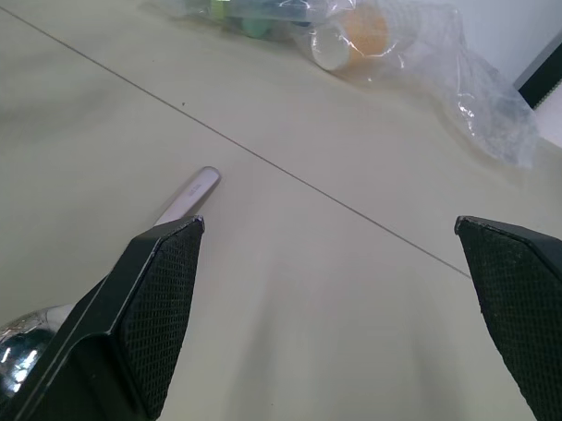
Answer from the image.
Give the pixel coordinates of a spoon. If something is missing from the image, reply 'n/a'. (187, 195)
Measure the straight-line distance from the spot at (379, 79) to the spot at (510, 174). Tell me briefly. It's about 19.4 cm.
